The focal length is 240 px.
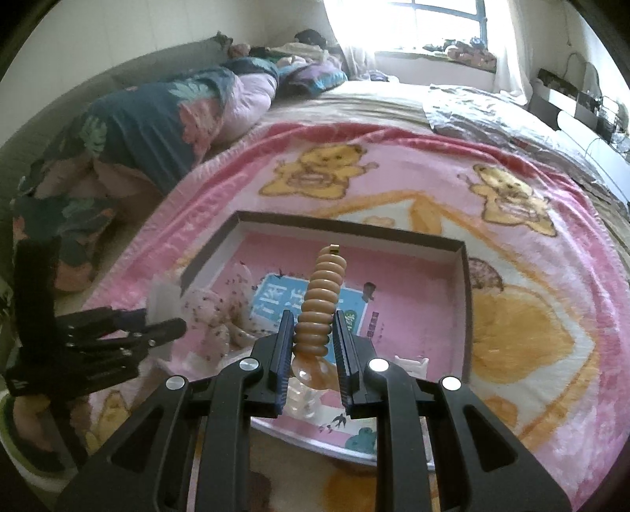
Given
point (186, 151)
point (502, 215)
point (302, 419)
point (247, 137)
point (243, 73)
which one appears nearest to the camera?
point (302, 419)

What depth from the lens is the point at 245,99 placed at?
0.63 metres

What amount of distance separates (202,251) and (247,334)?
0.13 m

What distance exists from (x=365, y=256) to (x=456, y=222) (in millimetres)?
151

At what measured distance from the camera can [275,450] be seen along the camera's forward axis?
0.15 metres

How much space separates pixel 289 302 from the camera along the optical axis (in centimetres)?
25.2

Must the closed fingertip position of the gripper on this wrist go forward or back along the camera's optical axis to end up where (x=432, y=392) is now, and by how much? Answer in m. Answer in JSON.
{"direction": "back", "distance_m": 0.065}

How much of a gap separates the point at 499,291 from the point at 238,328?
0.29 meters

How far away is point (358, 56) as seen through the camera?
1.73 metres

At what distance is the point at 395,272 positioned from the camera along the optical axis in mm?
259

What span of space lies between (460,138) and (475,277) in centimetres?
43.1

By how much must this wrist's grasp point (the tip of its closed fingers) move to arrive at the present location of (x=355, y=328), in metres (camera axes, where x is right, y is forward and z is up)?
(0.040, 0.092, -0.030)

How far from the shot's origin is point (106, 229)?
458 millimetres

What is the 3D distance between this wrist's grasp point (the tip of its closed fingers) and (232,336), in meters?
0.12

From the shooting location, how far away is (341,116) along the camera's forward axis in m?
0.70

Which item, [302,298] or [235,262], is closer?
[302,298]

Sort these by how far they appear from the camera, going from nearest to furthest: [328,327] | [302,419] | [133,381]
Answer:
1. [328,327]
2. [302,419]
3. [133,381]

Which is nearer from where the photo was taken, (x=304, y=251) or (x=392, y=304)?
(x=392, y=304)

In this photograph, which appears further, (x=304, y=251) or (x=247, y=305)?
(x=304, y=251)

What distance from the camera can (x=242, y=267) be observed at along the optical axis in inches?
9.56

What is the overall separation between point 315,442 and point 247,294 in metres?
0.15

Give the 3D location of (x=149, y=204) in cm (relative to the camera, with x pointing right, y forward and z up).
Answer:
(-42.1, 51.0, 14.1)

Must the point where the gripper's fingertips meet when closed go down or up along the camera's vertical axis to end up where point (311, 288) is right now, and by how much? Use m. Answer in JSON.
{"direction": "up", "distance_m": 0.020}

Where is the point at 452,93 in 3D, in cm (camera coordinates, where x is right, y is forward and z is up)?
(76.8, 92.5, 91.0)

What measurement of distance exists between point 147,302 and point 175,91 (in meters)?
0.49

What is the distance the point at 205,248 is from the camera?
0.946 ft

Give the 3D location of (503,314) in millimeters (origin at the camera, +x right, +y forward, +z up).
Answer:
(211, 199, -61)
